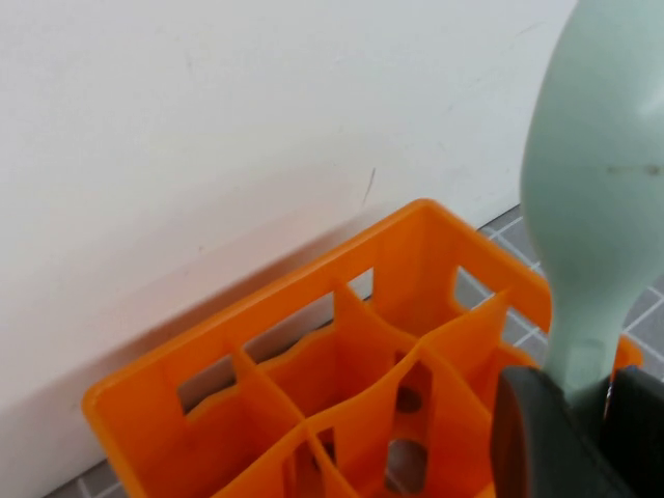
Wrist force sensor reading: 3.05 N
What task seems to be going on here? Moving a utensil into or out of a holder
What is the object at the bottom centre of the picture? An orange holder with compartments
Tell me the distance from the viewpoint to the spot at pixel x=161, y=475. 32.1 centimeters
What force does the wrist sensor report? The wrist sensor reports a force of 3.05 N.
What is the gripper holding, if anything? A pale green spoon-like utensil
